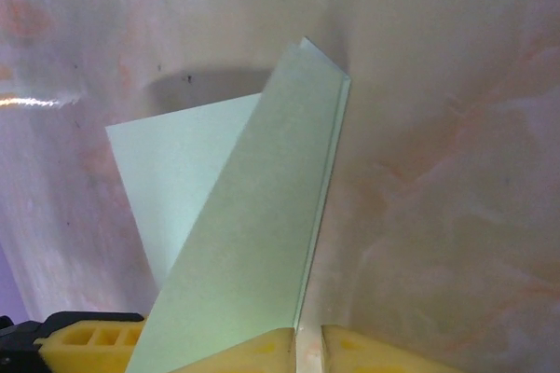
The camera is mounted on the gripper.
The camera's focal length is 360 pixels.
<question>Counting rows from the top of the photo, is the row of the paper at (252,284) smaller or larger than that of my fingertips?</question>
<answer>Smaller.</answer>
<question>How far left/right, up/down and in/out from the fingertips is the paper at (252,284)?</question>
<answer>15 millimetres left; 10 millimetres up; 11 millimetres forward.</answer>
